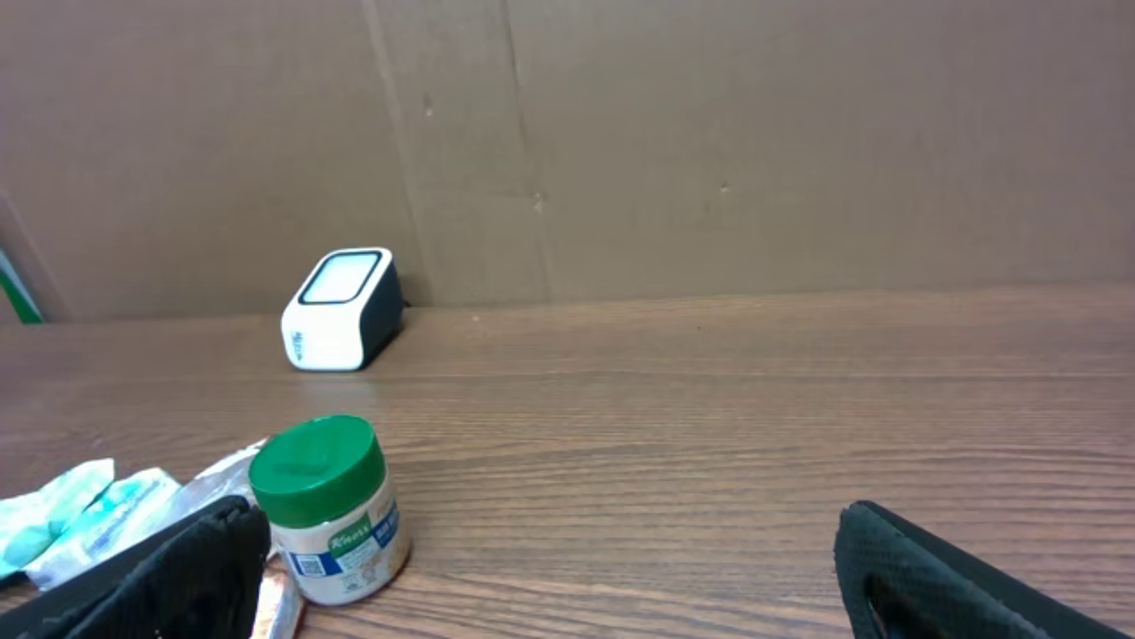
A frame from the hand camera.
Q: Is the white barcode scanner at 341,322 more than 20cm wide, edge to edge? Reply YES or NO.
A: NO
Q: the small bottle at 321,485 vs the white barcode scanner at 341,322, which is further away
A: That's the white barcode scanner.
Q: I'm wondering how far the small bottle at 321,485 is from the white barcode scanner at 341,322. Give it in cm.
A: It comes to 29.1cm.
